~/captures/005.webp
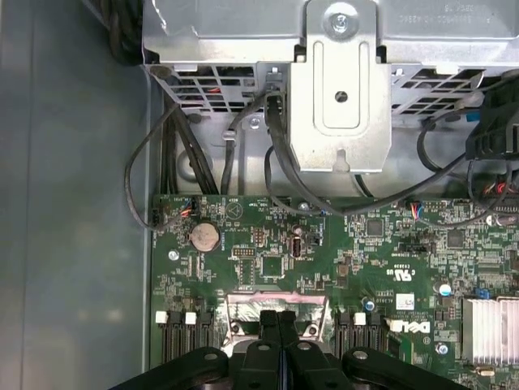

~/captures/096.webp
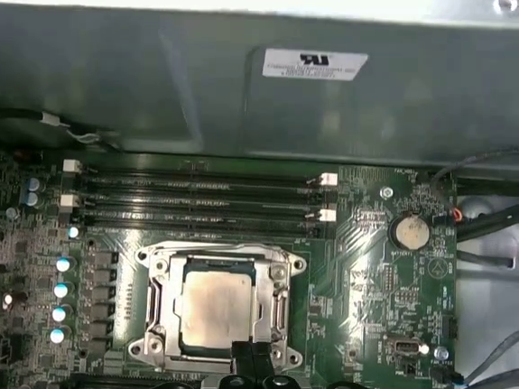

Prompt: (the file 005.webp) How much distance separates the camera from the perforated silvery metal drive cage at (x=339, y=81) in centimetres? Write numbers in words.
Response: fifteen centimetres

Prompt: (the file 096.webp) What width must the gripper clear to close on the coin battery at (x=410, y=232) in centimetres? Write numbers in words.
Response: two centimetres

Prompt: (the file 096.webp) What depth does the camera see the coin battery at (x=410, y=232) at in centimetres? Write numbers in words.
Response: twenty-one centimetres

